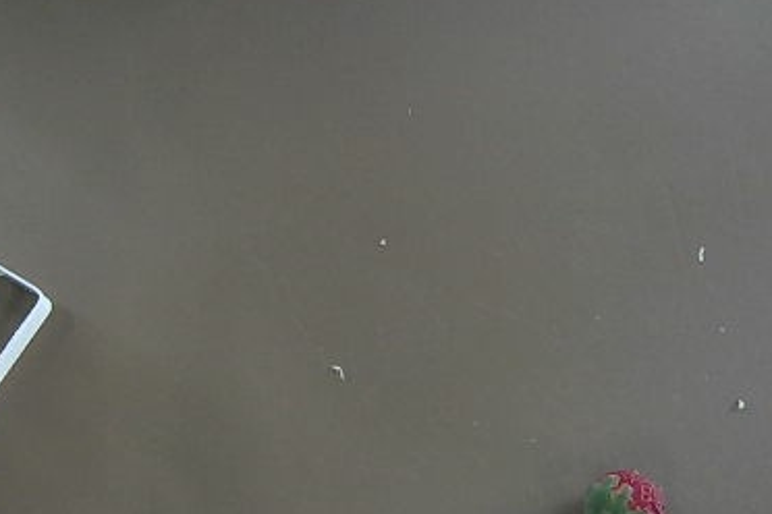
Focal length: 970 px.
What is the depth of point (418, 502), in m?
0.407
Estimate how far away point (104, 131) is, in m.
0.445
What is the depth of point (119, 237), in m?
0.432
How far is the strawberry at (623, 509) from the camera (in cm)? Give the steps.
Actual span ≈ 3.0 cm
Edges: (586, 509), (663, 509)
Apparent span = 663 - 586 = 77 px
Depth = focal length · actual span / apparent span = 970 · 3.0 / 77 = 37.8 cm
